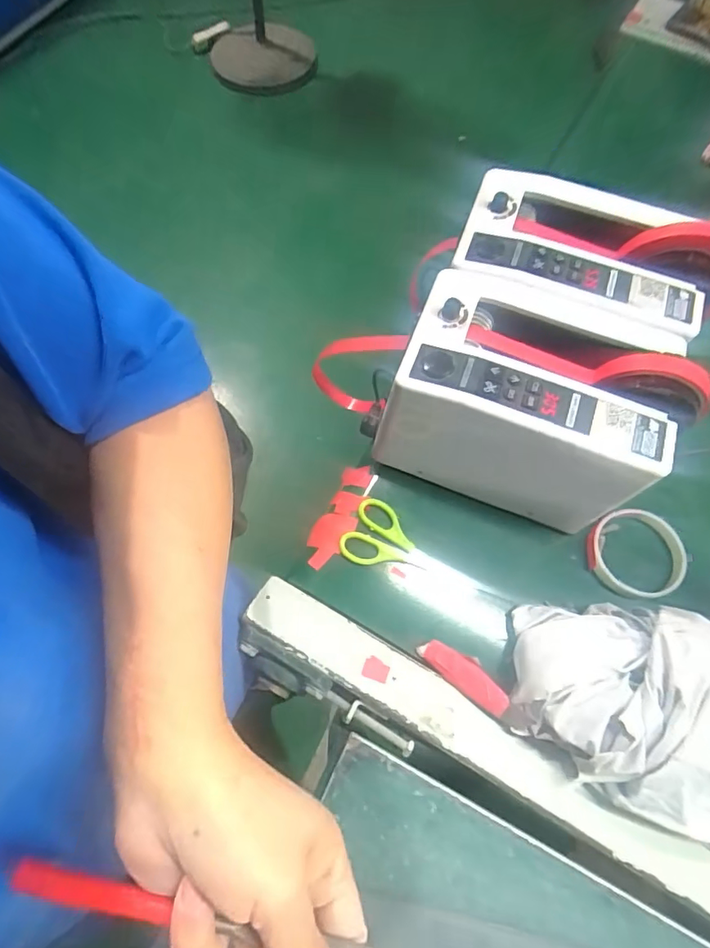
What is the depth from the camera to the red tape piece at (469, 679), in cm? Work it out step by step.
Opposite edges: (426, 643), (507, 710)
Real span across the view: about 8.8 cm
Span in pixels = sqrt((507 - 426)^2 + (710 - 643)^2) = 105 px
Focal length: about 500 px
Depth = focal length * real span / span in pixels = 500 * 8.8 / 105 = 41.9 cm
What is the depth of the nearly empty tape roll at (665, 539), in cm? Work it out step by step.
Opposite edges: (585, 553), (687, 553)
Real span across the view: about 9.6 cm
Span in pixels = 687 - 585 = 102 px
Depth = focal length * real span / span in pixels = 500 * 9.6 / 102 = 47.1 cm
